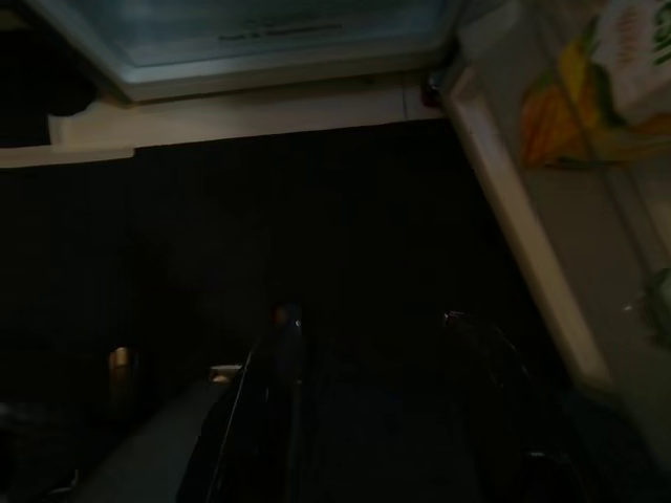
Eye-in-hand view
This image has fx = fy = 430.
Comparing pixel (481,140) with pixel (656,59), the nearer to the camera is pixel (656,59).
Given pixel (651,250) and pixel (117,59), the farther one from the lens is pixel (117,59).
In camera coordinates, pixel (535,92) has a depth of 0.27 m.
